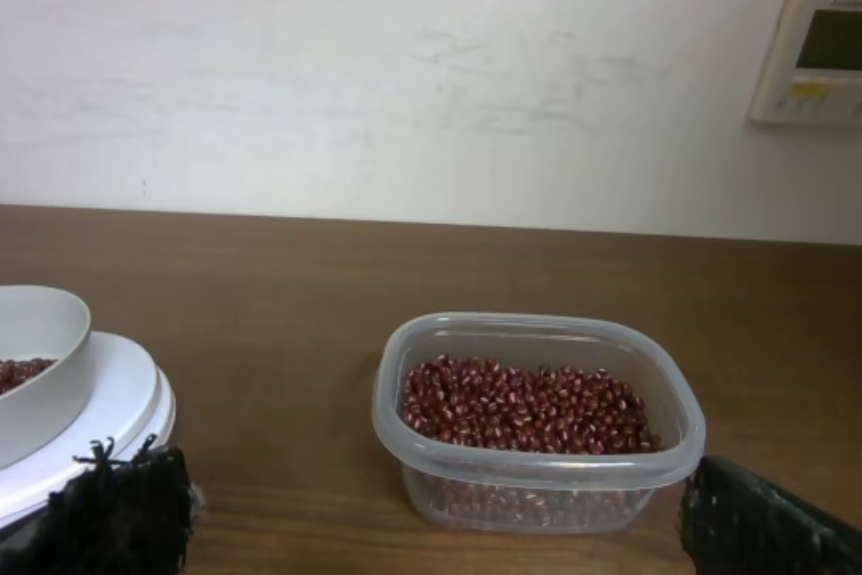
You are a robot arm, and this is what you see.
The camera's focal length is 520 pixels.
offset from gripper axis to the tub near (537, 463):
4 centimetres to the right, 9 centimetres down
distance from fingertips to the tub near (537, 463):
14 centimetres
